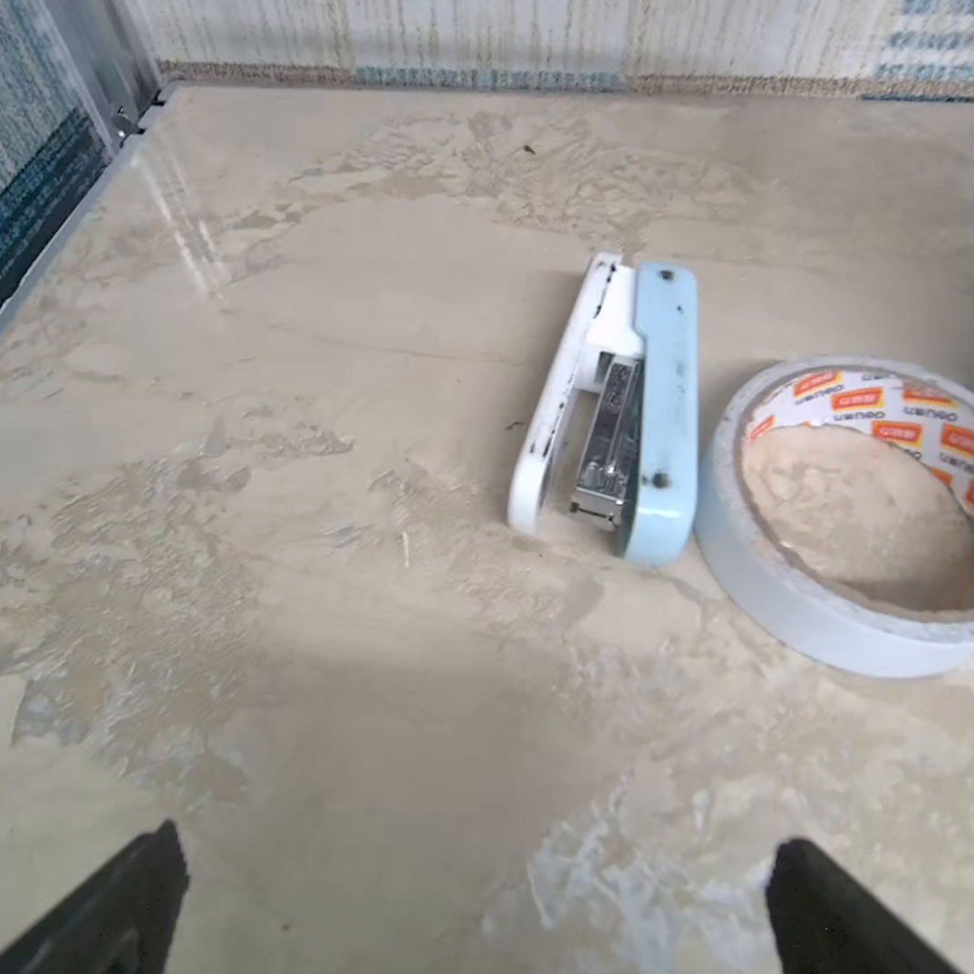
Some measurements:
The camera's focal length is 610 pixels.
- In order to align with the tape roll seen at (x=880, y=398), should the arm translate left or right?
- Right
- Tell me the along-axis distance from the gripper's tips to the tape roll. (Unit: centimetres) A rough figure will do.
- 13 centimetres
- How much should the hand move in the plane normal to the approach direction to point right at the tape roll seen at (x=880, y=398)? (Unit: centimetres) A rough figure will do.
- 13 centimetres to the right, then 4 centimetres up
